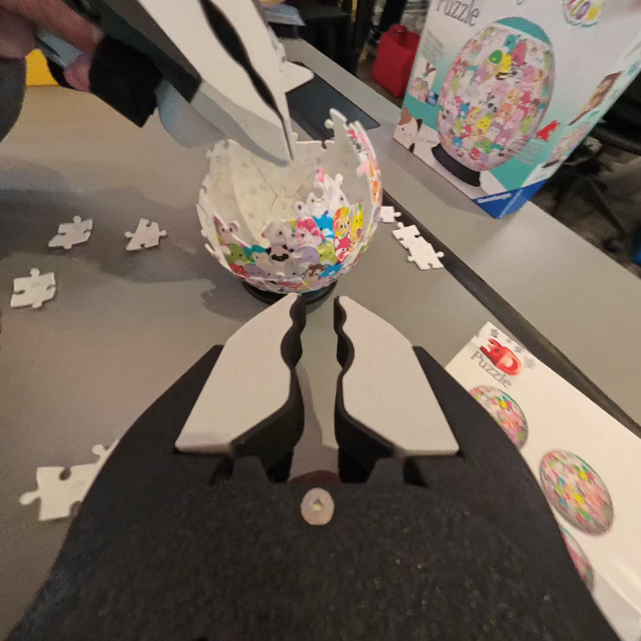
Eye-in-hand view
Distance of pixel (x=482, y=80) from the lens in mm?
=> 267 millimetres
am i right that pixel (x=136, y=7) is further from camera than pixel (x=76, y=425)
=> no
Less than 200 millimetres from the camera: is that where pixel (x=387, y=164) is?
=> no
How far off is pixel (x=404, y=44) from whoever took this picture in mm?
=> 2058 millimetres
Pixel (x=192, y=258) is how far from the camera in mm?
=> 245 millimetres
Please report the distance between the lens and pixel (x=122, y=103). Give it in mm.
=> 123 millimetres
Distance, pixel (x=122, y=103) to pixel (x=482, y=80) in mm?
=> 322 millimetres
